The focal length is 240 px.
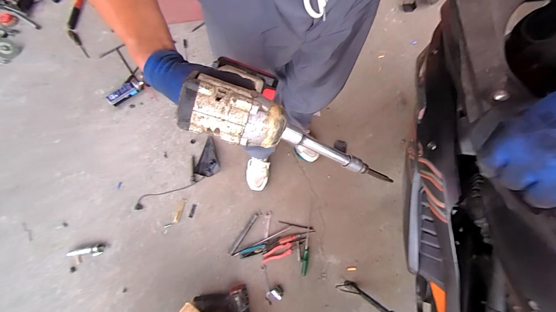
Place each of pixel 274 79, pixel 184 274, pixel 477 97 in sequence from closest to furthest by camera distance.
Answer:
pixel 477 97, pixel 274 79, pixel 184 274

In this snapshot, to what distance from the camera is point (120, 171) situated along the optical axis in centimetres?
98.2

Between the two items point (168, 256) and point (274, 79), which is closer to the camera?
point (274, 79)

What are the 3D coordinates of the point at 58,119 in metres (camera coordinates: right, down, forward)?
(-0.876, -0.147, 0.941)

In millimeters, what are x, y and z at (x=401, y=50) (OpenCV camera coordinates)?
(638, -543, 1212)

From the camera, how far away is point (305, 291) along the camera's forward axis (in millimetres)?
865

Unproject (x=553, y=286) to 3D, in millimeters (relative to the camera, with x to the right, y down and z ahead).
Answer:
(223, 106, 190)

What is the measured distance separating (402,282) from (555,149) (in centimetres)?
86.1

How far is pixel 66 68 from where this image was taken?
1.071 meters

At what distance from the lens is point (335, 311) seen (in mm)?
831

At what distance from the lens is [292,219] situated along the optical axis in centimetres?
95.8

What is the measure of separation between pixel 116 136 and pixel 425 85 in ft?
3.735

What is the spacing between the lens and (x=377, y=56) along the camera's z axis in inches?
47.70

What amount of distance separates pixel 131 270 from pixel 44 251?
0.972 feet

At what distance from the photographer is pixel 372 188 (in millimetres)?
1008

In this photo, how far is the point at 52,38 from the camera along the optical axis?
109.2 centimetres

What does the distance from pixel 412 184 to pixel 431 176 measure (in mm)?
61

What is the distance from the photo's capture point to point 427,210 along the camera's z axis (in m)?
0.454

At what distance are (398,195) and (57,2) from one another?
180.5 centimetres

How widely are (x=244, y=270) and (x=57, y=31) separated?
138.3 cm

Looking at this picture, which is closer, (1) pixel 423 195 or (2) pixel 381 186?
(1) pixel 423 195

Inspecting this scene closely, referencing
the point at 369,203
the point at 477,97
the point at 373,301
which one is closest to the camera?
the point at 477,97

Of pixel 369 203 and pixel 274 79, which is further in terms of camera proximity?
pixel 369 203
